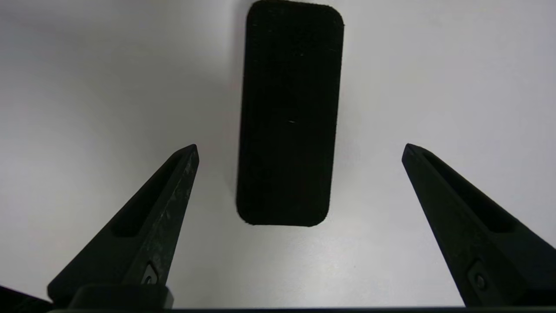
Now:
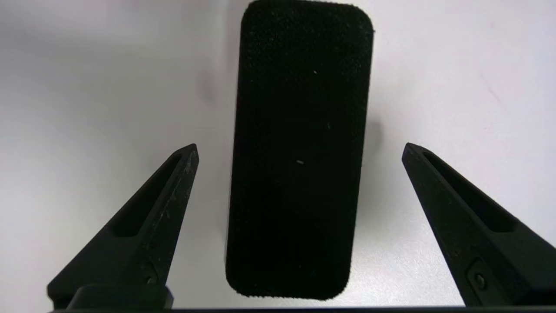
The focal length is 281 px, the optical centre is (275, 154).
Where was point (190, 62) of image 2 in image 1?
[198, 48]
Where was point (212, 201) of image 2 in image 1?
[217, 162]
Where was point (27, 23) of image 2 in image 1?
[62, 16]
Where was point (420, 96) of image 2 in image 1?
[379, 77]
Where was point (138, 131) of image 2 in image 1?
[155, 105]
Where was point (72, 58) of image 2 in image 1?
[100, 44]
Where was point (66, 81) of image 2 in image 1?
[95, 64]
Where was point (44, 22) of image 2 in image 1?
[76, 15]
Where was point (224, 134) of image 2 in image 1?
[226, 107]
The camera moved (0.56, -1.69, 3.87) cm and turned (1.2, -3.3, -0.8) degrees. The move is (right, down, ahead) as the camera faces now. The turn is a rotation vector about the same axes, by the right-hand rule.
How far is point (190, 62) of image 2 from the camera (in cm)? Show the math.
Match in image 1: (198, 48)
Lens distortion: small
Without the rotation = (198, 48) rotated by (-1.2, 3.3, 0.8) degrees = (217, 55)
Parallax in x = 217 − 190 = 27 px
Pixels from centre = 217 − 275 = -58 px
Depth = (focal length × move right − pixels from centre × move ahead) ÷ parallax = (281 × 0.56 − (-58) × 3.87) ÷ 27 = (157.36 − (-224.46)) ÷ 27 = 381.82 ÷ 27 = 14.1 cm
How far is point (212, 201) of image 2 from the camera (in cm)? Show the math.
Match in image 1: (217, 162)
Lens distortion: small
Without the rotation = (217, 162) rotated by (-1.2, 3.3, 0.8) degrees = (234, 167)
Parallax in y = 167 − 201 = -34 px
Pixels from centre = 167 − 154 = 13 px
Depth = (focal length × move down − pixels from centre × move ahead) ÷ parallax = (281 × (-1.69) − 13 × 3.87) ÷ (-34) = (-474.89 − 50.31) ÷ (-34) = -525.2 ÷ (-34) = 15.4 cm
